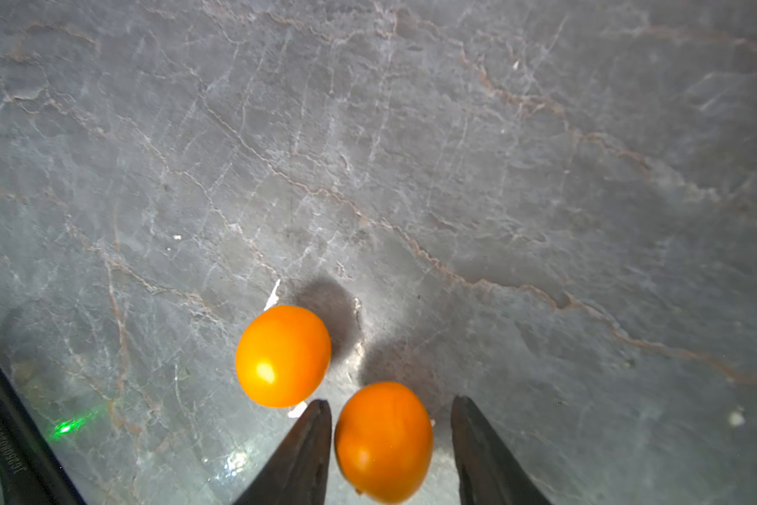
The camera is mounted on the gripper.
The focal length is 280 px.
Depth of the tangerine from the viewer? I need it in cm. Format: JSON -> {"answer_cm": 8.3}
